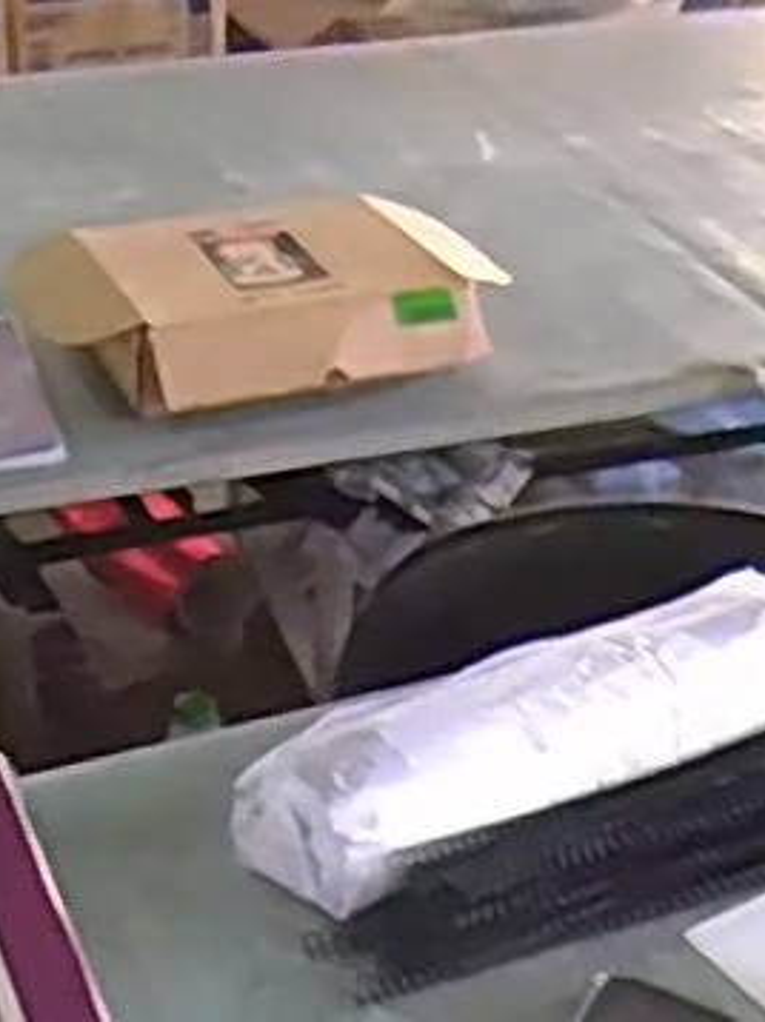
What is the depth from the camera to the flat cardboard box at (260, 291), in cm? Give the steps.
Opposite edges: (35, 331), (507, 272)
True span parallel to the image plane: about 37.6 cm
Span in pixels = sqrt((507 - 35)^2 + (331 - 272)^2) = 476 px
Focal length: about 1790 px
Depth = focal length * true span / span in pixels = 1790 * 37.6 / 476 = 141.4 cm
